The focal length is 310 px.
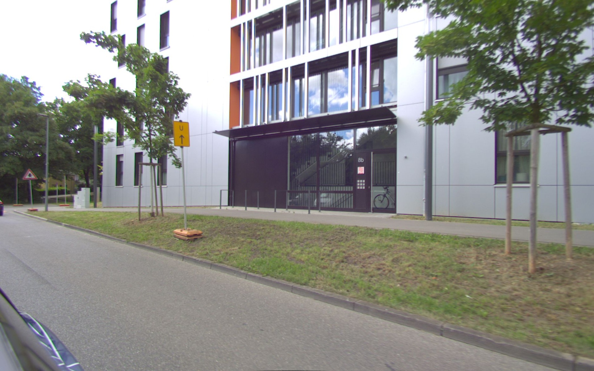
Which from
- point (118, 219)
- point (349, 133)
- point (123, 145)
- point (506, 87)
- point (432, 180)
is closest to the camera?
point (506, 87)

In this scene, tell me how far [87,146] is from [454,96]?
62084mm

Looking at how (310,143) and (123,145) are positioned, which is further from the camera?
(123,145)

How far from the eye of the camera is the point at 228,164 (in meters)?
16.0

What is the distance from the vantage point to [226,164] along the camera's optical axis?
15922 mm

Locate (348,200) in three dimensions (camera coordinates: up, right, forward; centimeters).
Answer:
(-76, 274, 1501)

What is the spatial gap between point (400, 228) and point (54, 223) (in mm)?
14144

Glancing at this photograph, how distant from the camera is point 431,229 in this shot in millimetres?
6698

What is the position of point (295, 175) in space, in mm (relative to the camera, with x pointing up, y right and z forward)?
(458, 165, 15695)

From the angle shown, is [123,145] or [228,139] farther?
[123,145]

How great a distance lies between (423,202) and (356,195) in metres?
4.49

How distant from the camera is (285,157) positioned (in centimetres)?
1405

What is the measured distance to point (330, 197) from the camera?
15.7 metres

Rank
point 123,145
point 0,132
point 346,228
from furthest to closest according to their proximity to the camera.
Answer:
point 0,132
point 123,145
point 346,228

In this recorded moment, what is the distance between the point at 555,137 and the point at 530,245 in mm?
5399

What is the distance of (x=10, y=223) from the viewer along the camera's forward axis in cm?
1314

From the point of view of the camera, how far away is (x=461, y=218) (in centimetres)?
887

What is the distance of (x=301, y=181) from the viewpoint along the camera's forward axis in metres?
16.7

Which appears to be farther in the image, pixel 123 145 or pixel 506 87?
pixel 123 145

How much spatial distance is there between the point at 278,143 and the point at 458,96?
962 centimetres

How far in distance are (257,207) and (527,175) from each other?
9.76 meters

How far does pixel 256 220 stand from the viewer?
8.84m

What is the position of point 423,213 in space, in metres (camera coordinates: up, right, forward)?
(-0.97, 4.49, 10.61)
